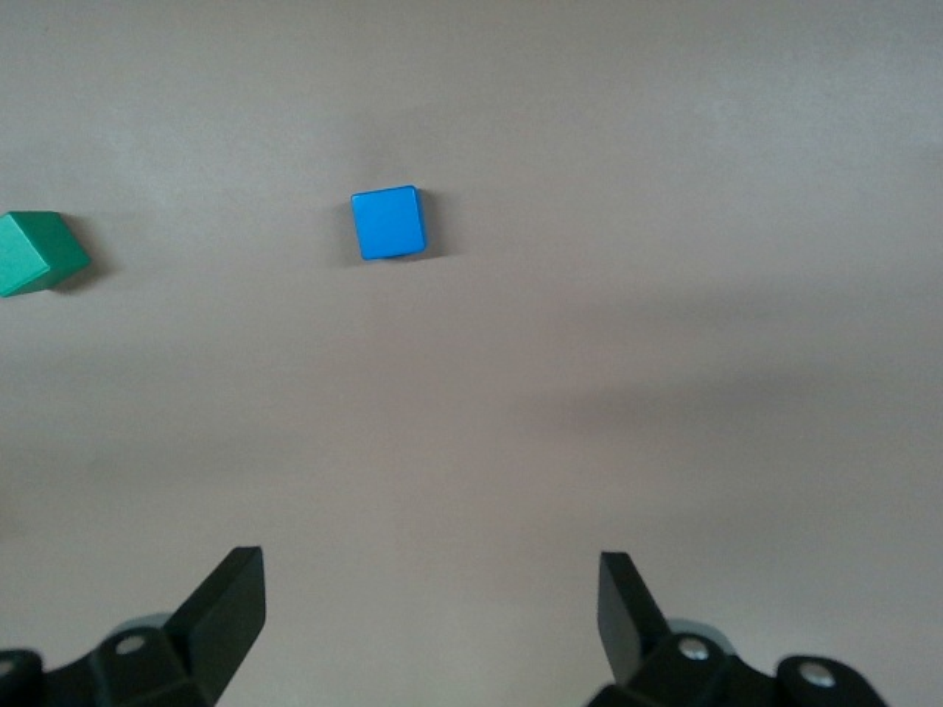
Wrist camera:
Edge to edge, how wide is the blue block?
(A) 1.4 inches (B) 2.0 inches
(B)
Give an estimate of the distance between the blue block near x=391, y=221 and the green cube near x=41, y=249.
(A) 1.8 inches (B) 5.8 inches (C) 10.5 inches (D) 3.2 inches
(C)
